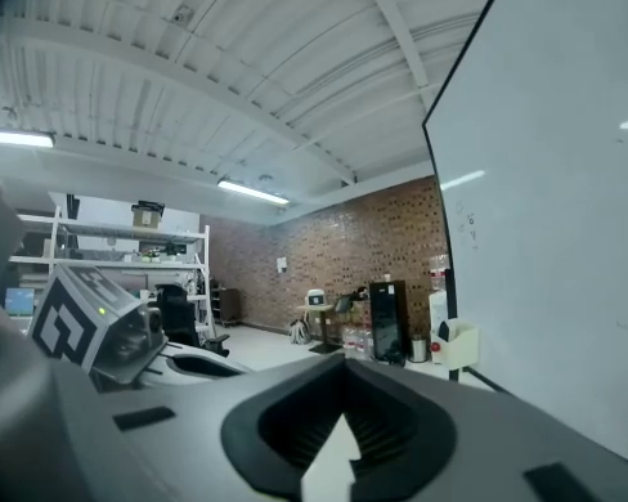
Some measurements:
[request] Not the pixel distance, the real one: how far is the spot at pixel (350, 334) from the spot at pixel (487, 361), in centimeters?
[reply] 238.2
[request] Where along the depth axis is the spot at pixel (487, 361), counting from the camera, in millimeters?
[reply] 330
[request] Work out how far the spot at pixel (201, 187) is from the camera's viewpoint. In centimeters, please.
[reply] 320.8
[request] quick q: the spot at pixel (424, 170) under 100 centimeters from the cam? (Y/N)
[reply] N
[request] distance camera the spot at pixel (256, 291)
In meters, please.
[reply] 4.832
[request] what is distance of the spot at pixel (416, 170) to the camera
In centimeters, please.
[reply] 248.4
